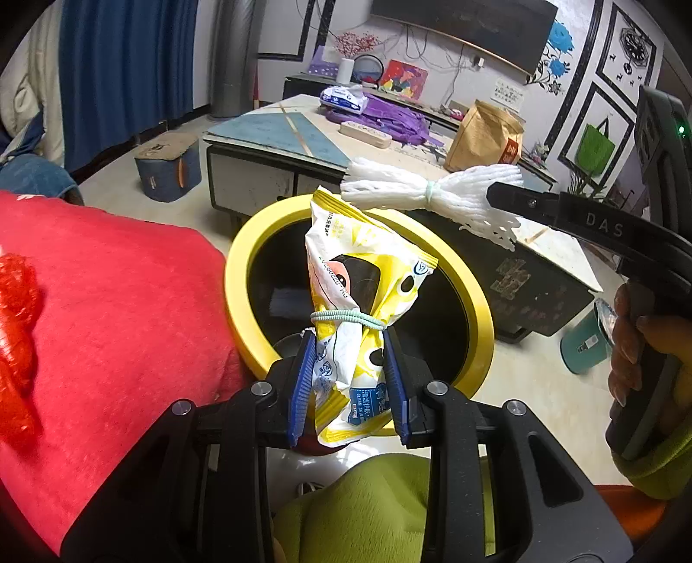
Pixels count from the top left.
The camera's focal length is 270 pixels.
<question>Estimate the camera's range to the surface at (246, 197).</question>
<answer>Roughly 74.7 cm.</answer>
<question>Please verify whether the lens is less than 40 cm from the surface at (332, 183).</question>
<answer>Nope.</answer>
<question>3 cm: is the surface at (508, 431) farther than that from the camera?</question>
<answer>Yep.</answer>
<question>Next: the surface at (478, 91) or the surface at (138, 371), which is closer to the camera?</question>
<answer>The nearer one is the surface at (138, 371).</answer>
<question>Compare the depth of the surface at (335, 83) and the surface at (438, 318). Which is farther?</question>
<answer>I'd go with the surface at (335, 83).</answer>
